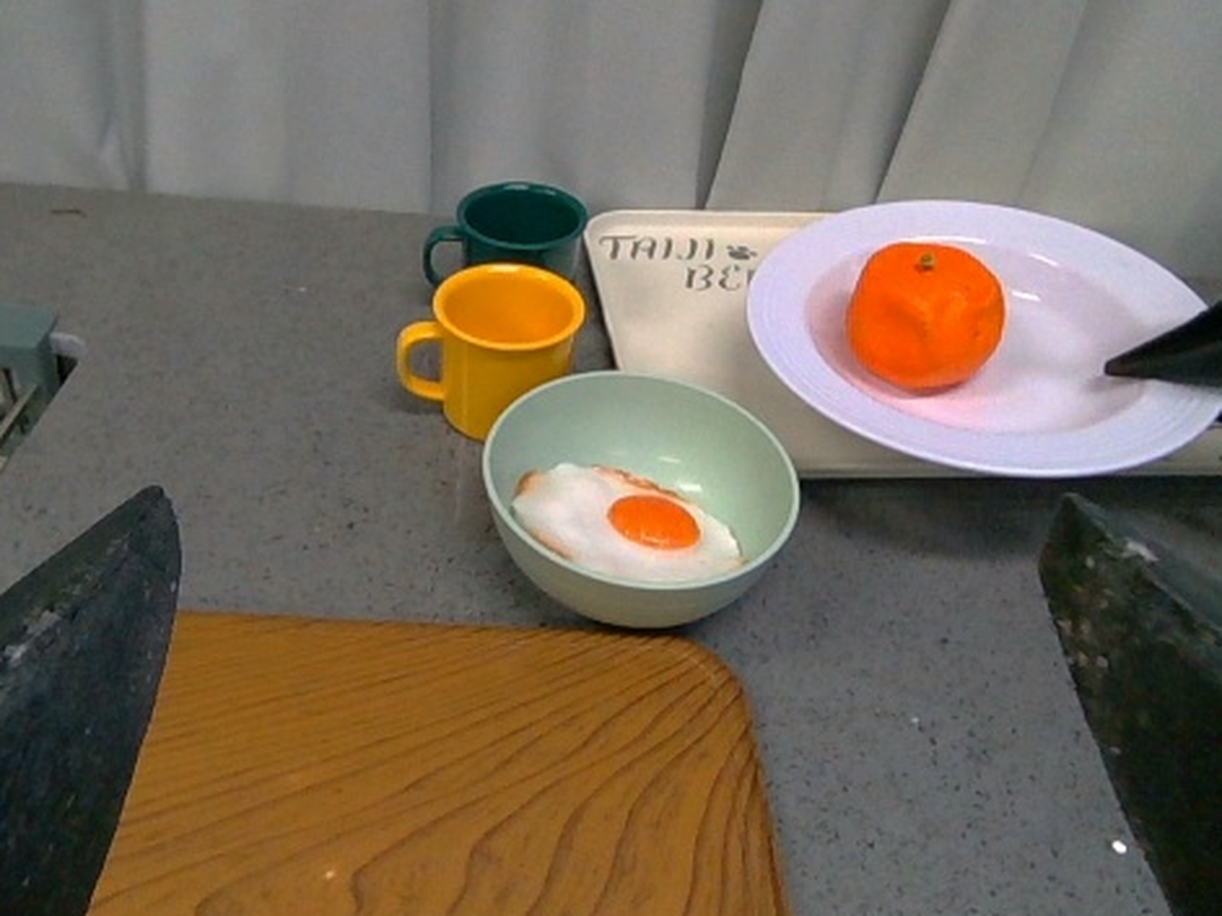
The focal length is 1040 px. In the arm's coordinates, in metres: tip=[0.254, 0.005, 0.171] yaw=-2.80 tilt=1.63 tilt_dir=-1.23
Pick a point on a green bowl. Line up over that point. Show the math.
Green bowl: at (673, 432)
Spot straight below the gripper: below the image
Error right in the image: about 0.078 m
Error up in the image: about 0.346 m
Image right, in the arm's axes = (cos(yaw), sin(yaw)) = (cos(-2.80), sin(-2.80)) = (-0.942, -0.335)
Image up, in the arm's axes = (-sin(yaw), cos(yaw)) = (0.335, -0.942)
Move = error right * image right + error up * image up = 0.078 * (-0.942, -0.335) + 0.346 * (0.335, -0.942) = (0.042, -0.352) m
Target = tip + move = (0.254, 0.005) + (0.042, -0.352) = (0.296, -0.347) m
Length of the move = sqrt(0.042^2 + (-0.352)^2) = 0.354 m
Already lined up (within 0.02 m)? 0.354 >= 0.02, so no
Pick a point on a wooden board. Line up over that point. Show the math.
Wooden board: at (348, 782)
Spot straight below the gripper: below the image
Error right in the image: about -0.059 m
Error up in the image: about 0.176 m
Image right, in the arm's axes = (cos(yaw), sin(yaw)) = (cos(-2.80), sin(-2.80)) = (-0.942, -0.335)
Image up, in the arm's axes = (-sin(yaw), cos(yaw)) = (0.335, -0.942)
Move = error right * image right + error up * image up = -0.059 * (-0.942, -0.335) + 0.176 * (0.335, -0.942) = (0.115, -0.146) m
Target = tip + move = (0.254, 0.005) + (0.115, -0.146) = (0.369, -0.141) m
Length of the move = sqrt(0.115^2 + (-0.146)^2) = 0.186 m
Already lined up (within 0.02 m)? 0.186 >= 0.02, so no
